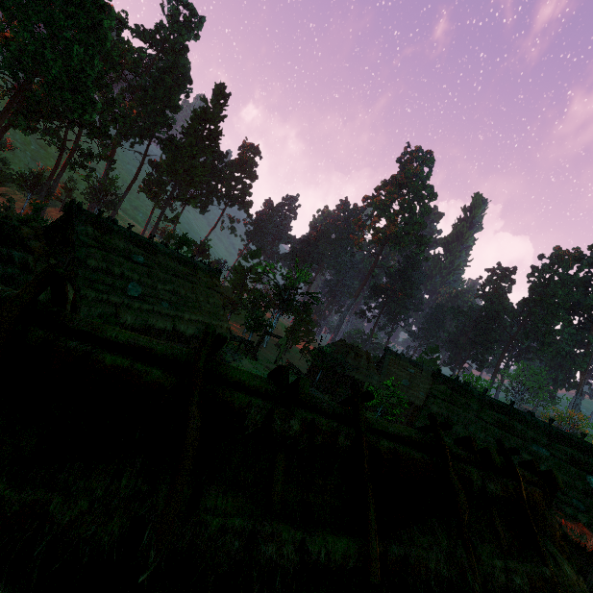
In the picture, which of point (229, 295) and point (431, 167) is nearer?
point (229, 295)

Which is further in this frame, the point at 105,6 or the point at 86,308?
the point at 105,6

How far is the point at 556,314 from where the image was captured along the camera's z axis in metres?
64.4

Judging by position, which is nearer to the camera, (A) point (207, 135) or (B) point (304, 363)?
(B) point (304, 363)

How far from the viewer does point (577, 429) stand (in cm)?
5465

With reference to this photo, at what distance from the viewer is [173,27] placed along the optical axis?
51.1 meters

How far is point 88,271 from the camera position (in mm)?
15924

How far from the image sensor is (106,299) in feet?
53.4

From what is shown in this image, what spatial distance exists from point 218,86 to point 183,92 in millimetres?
7449

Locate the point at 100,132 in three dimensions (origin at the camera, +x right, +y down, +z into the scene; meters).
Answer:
(-24.49, -20.48, 38.06)

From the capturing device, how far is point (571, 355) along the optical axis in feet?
233

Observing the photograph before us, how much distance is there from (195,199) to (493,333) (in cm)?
7093

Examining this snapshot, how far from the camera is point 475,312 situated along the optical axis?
253 ft

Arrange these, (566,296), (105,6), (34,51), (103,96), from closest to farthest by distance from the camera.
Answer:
1. (34,51)
2. (105,6)
3. (103,96)
4. (566,296)

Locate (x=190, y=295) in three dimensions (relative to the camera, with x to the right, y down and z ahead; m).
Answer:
(-7.88, -0.07, 22.75)

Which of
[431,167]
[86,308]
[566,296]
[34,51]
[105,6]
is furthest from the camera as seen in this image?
[431,167]

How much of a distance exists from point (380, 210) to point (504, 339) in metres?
45.4

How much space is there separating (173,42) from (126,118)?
69.1 feet

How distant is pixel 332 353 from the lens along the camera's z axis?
39096 mm

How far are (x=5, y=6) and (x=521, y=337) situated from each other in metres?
98.3

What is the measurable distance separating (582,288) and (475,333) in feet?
81.1

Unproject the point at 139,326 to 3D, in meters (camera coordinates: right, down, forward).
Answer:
(-9.50, 1.80, 18.53)

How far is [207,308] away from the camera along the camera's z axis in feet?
78.4
